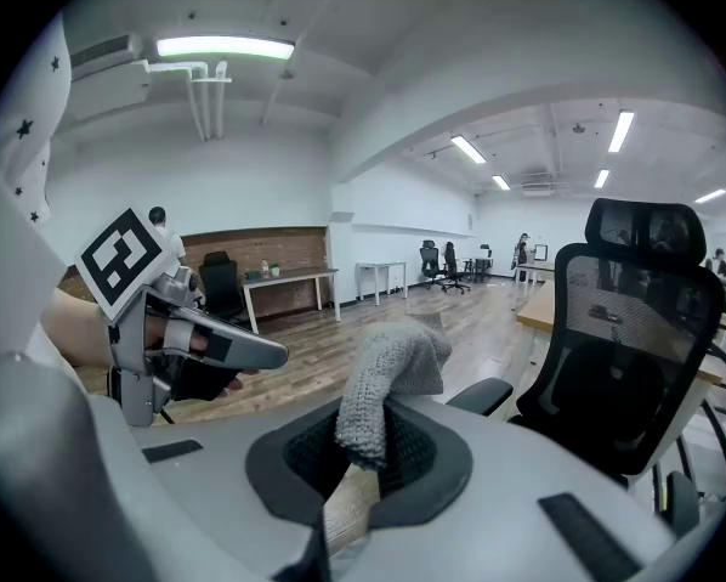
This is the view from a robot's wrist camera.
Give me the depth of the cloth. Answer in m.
roughly 0.09m
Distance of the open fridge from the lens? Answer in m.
I don't see any open fridge in this image.
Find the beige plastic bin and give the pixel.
This photo doesn't show any beige plastic bin.
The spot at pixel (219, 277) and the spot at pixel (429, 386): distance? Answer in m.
roughly 2.72m
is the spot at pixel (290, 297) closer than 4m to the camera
yep
